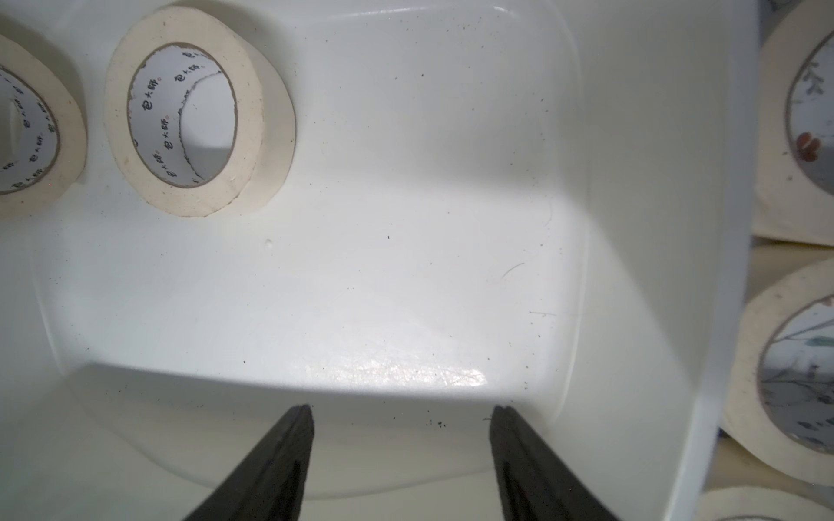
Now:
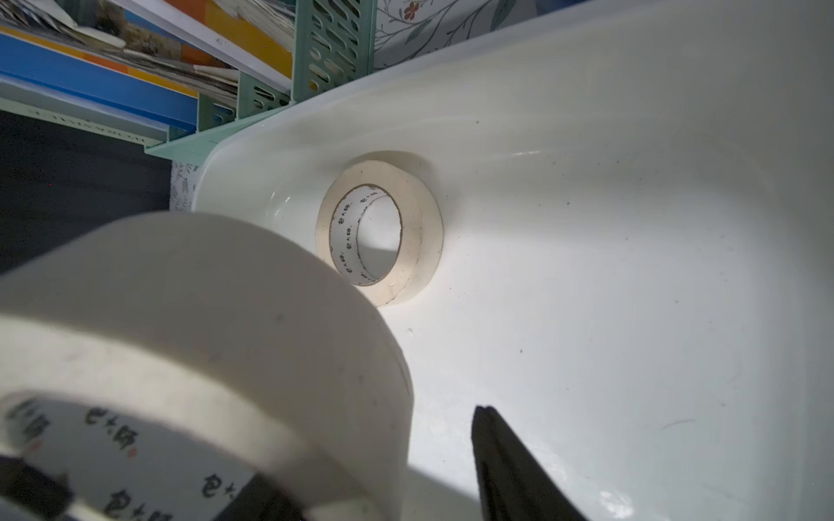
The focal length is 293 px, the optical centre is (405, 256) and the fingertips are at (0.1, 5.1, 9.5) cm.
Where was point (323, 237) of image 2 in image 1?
[118, 125]
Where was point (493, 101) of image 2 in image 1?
out of view
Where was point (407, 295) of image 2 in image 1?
[256, 194]
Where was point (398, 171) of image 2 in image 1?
[225, 28]
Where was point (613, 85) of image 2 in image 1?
out of view
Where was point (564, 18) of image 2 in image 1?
out of view
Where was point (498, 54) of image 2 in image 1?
out of view
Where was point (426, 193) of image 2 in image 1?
[266, 66]
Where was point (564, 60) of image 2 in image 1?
out of view
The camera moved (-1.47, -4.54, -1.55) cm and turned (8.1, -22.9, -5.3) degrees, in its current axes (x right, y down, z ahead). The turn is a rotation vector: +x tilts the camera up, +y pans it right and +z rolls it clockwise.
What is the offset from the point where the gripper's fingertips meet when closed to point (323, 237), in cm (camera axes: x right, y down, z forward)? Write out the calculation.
Same point in image 1: (118, 125)
Lens distortion: small, but non-square pixels can throw off triangulation
Depth ≈ 29.0 cm
Right of the camera = (x - centre x) × depth / focal length = (323 - 405) × 29.0 / 293 = -8.1 cm
Down from the camera = (y - centre y) × depth / focal length = (237 - 256) × 29.0 / 293 = -1.9 cm
Offset = (right, down, depth) - fingertips = (-8.1, -1.9, 29.0) - (0.1, 5.1, 9.5) = (-8.2, -7.0, 19.5) cm
Between the fingers? no
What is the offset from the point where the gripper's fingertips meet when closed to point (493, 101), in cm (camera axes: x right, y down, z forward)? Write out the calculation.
Same point in image 1: out of view, so can't triangulate
Depth ≈ 17.7 cm
Right of the camera ≈ 5.3 cm
Down from the camera ≈ -8.8 cm
Offset = (right, down, depth) - fingertips = (5.3, -8.8, 17.7) - (0.1, 5.1, 9.5) = (5.2, -13.9, 8.2) cm
Between the fingers? no
